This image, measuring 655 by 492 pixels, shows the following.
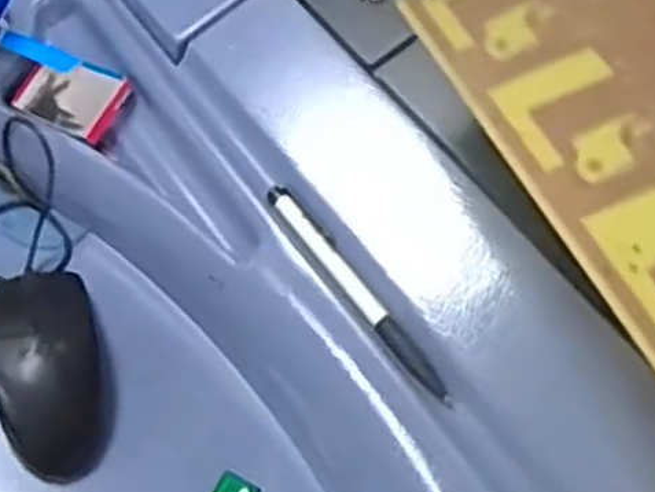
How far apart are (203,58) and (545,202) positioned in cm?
24.8

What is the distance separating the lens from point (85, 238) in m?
0.573

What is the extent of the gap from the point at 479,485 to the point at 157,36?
312mm

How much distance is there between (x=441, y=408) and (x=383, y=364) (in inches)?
1.30

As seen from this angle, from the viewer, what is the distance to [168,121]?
0.561 m

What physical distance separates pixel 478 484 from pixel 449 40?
189 millimetres

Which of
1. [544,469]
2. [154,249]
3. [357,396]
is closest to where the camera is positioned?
[544,469]

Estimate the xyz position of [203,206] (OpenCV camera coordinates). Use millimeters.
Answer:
(-65, -21, 526)

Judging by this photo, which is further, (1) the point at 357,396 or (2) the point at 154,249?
(2) the point at 154,249

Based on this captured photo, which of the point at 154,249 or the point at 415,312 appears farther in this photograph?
the point at 154,249

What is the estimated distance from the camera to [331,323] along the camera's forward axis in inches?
19.12

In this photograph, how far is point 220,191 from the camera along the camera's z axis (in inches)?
20.82

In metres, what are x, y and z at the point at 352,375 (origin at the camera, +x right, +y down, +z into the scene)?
(0.011, 0.060, 0.478)

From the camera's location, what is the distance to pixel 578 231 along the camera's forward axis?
39.0cm

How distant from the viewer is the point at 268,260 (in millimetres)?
505

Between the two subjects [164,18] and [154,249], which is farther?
[164,18]

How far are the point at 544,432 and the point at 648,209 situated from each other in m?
0.103

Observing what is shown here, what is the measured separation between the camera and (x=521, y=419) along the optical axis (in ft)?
1.446

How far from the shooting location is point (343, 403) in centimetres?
47.8

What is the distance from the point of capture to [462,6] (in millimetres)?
451

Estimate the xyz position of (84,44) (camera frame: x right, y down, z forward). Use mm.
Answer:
(-151, -126, 616)

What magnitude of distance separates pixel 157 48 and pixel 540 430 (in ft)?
0.993

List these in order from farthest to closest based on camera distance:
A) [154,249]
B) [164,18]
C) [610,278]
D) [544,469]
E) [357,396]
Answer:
[164,18]
[154,249]
[357,396]
[544,469]
[610,278]
